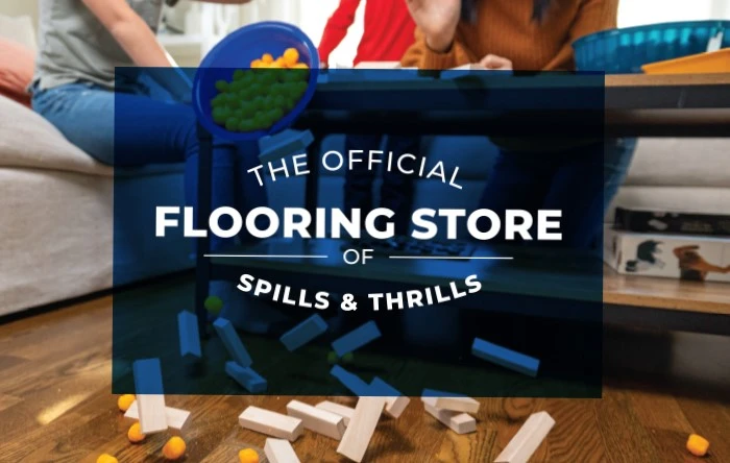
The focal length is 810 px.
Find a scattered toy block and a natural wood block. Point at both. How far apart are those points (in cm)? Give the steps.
Scattered toy block: at (149, 395), depth ~ 86.5 cm
Natural wood block: at (271, 423), depth ~ 87.0 cm
Difference in the image plane ~ 13.4 cm
Depth difference = 87.0 - 86.5 = 0.5 cm
Straight-line distance = sqrt(difference in the image plane**2 + depth difference**2) = sqrt(13.4**2 + 0.5**2) = 13.4 cm
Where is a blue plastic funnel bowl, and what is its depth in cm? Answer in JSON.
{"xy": [242, 59], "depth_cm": 116.7}
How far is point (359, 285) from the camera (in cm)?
109.8
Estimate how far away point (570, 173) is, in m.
1.323
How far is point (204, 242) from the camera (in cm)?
115.1
